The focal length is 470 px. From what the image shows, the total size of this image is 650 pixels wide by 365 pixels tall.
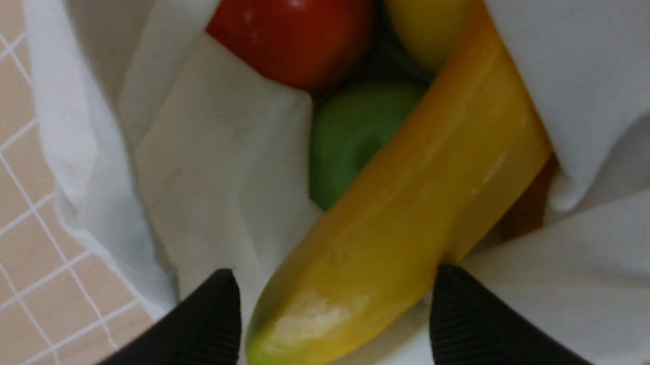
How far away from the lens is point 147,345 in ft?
0.26

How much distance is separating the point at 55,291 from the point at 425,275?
0.854 ft

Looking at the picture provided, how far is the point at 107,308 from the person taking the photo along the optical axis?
0.28 m

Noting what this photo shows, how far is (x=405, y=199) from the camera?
0.363ft

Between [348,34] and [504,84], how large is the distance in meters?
0.06

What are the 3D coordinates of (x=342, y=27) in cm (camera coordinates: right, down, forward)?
(0.5, -4.8, 14.7)

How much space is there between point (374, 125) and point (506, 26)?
5.8 centimetres

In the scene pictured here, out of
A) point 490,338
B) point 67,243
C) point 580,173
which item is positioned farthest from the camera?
point 67,243

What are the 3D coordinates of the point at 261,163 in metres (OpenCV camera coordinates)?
(-0.021, -0.006, 0.155)

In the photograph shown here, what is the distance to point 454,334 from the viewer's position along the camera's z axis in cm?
10.1

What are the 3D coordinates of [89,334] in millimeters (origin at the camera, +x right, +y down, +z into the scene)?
(-144, 93, 287)

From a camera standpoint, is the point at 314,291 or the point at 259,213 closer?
the point at 314,291

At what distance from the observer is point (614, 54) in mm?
99

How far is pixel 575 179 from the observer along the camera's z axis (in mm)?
111

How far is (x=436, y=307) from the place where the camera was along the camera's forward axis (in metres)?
0.11

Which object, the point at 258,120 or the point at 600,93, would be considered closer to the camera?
the point at 600,93

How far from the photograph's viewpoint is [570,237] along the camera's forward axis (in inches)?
4.62

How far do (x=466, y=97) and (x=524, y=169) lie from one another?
2.5cm

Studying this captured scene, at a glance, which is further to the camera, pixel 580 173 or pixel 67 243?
pixel 67 243

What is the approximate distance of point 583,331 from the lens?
0.376 ft

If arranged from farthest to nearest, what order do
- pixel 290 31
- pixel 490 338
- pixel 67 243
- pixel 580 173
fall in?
1. pixel 67 243
2. pixel 290 31
3. pixel 580 173
4. pixel 490 338

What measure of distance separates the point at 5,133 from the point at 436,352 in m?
0.28
